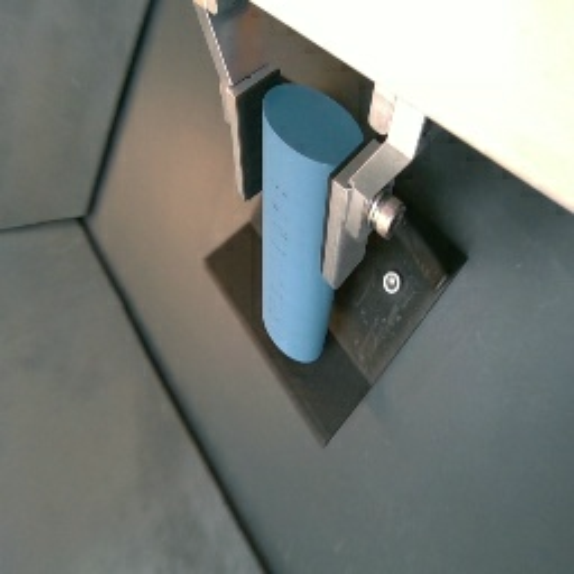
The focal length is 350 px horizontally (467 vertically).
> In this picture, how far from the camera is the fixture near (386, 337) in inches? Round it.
8
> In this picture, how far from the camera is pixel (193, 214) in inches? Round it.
11
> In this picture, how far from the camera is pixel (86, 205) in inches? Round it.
14
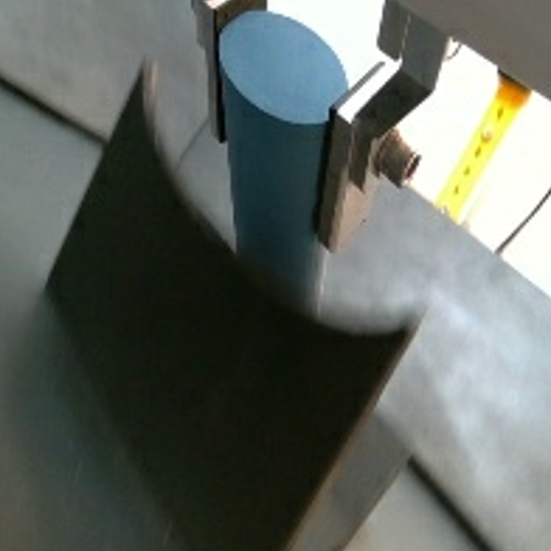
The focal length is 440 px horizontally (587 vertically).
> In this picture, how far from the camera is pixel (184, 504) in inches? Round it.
5
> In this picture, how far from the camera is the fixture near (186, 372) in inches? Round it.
5
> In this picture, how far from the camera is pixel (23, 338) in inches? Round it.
5
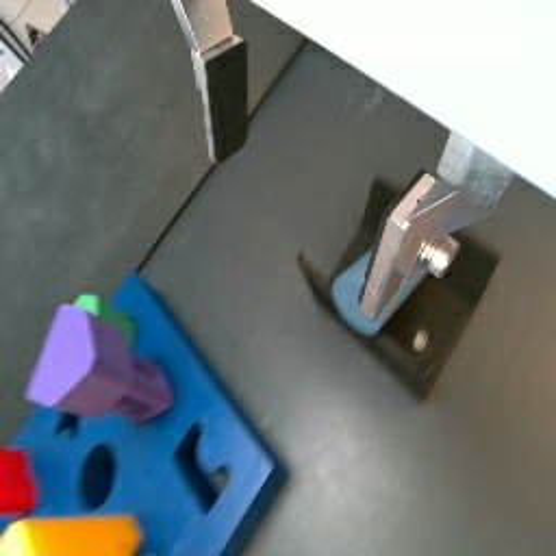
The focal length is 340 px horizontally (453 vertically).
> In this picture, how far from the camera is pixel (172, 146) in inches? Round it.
17
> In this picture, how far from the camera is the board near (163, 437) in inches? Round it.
12
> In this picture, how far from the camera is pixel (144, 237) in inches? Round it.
17
